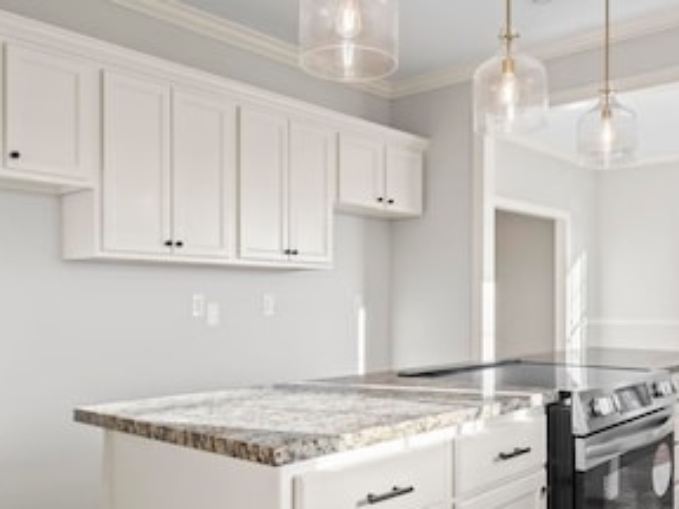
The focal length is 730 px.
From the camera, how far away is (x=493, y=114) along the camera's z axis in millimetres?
2572

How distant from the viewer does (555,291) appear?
744 cm

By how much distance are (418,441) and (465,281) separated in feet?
10.8

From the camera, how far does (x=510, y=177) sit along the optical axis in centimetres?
656

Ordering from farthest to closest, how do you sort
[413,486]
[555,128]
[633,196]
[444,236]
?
[633,196], [555,128], [444,236], [413,486]

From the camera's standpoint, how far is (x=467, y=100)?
4887 millimetres

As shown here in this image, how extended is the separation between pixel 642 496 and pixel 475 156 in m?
2.92

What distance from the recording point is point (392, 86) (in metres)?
5.22

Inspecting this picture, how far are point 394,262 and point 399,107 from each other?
1.10m

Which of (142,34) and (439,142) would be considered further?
(439,142)

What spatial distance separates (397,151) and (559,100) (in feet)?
3.53

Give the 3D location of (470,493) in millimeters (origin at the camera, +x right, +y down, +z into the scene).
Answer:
(318, 576, 1691)

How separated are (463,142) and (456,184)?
0.28 metres

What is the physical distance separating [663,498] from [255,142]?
2608 mm

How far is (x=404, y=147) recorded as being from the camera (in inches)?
193

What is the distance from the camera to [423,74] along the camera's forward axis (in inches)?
198

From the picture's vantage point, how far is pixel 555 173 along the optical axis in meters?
7.23

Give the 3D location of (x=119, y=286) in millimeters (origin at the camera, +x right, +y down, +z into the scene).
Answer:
(-1078, 166, 3667)

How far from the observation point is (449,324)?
15.9ft

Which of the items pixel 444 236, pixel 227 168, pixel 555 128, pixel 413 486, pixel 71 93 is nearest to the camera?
pixel 413 486

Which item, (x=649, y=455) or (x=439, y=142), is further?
(x=439, y=142)

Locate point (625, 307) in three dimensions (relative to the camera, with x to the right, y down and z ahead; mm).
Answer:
(3165, 588, 7796)

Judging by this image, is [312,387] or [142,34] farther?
[142,34]
